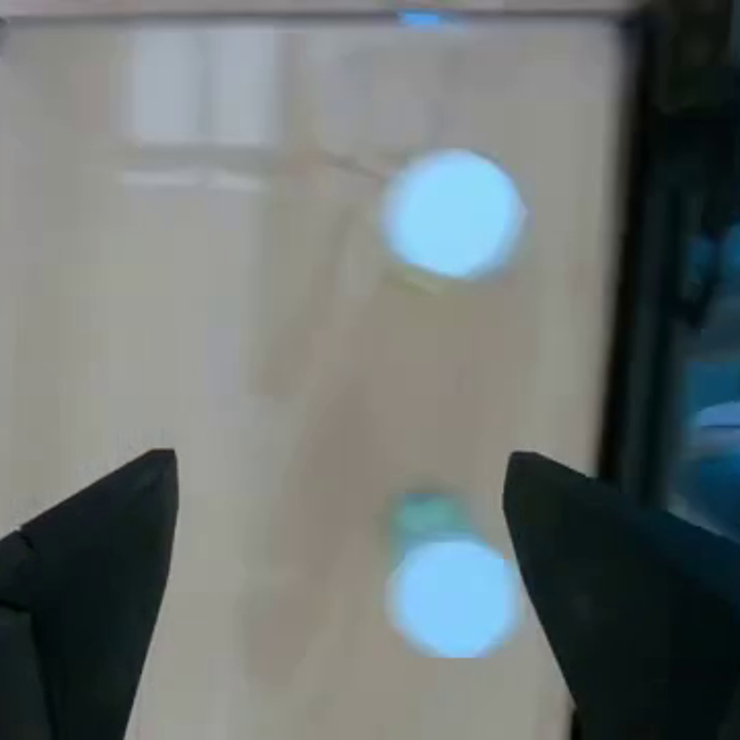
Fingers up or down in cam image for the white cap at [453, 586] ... down
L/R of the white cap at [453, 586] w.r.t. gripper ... right
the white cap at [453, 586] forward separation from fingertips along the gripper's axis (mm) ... 23
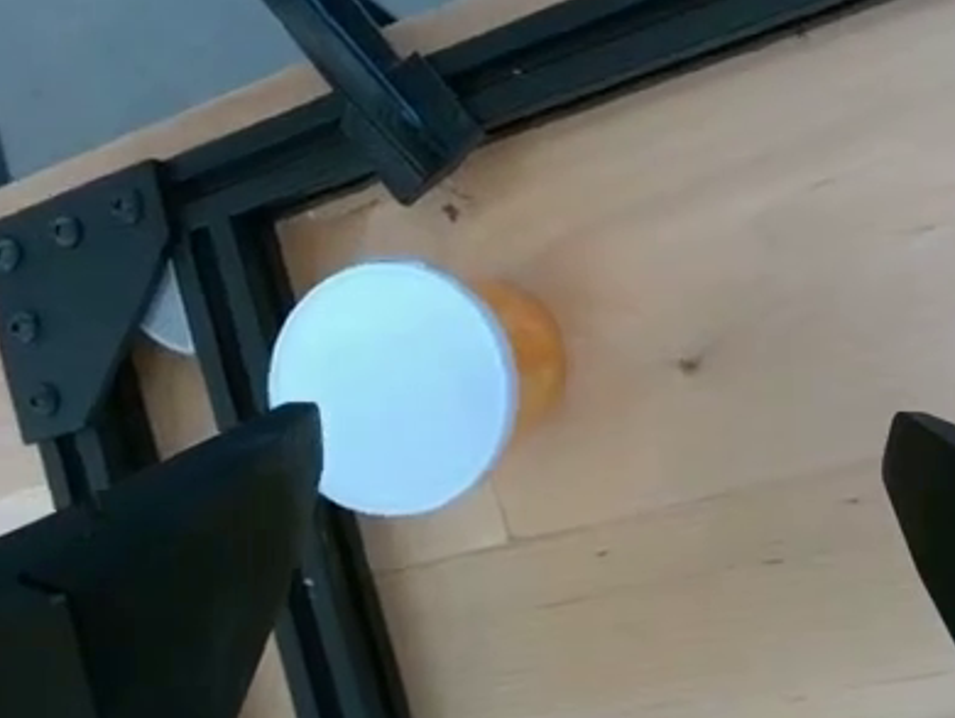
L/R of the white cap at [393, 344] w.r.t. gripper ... left
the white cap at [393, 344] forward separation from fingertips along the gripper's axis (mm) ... 33
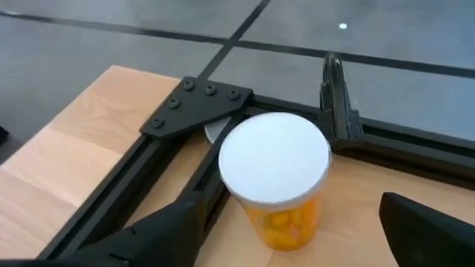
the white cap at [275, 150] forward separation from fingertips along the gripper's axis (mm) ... 16
